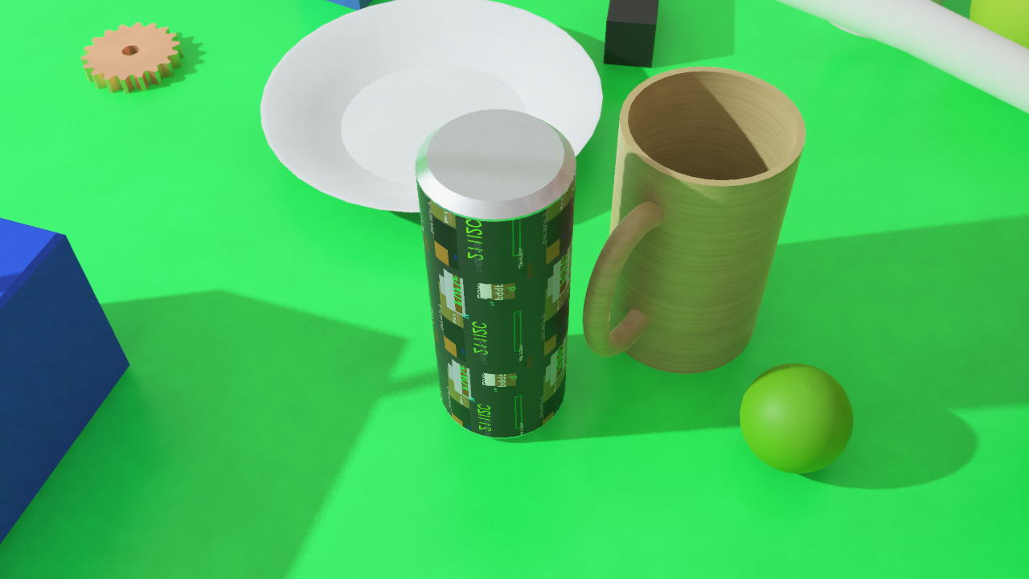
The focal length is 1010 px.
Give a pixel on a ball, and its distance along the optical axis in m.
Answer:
(796, 418), 0.375 m

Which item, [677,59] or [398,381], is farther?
[677,59]

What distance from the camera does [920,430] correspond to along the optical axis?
1.365ft

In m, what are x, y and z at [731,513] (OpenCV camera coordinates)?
(0.084, 0.087, 0.392)

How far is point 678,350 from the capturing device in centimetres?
42.4

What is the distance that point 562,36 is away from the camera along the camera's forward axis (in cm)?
55.9

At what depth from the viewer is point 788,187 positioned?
37.2 centimetres

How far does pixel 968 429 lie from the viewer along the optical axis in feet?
1.366

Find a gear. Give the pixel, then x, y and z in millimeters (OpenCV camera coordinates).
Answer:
(132, 58), at (-216, -131, 572)

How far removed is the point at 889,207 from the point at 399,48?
0.279 meters

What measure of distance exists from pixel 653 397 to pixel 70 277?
0.780 feet

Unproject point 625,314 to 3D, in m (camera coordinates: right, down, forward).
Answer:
(0.047, 0.010, 0.427)

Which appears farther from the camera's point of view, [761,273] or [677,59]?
[677,59]

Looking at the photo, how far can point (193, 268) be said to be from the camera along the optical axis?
47.9 cm

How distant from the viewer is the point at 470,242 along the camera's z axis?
32.5 cm

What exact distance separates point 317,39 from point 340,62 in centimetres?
1.8

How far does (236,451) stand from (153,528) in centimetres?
4.3

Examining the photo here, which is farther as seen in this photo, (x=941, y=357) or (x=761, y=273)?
(x=941, y=357)

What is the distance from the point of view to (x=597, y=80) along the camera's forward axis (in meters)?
0.532
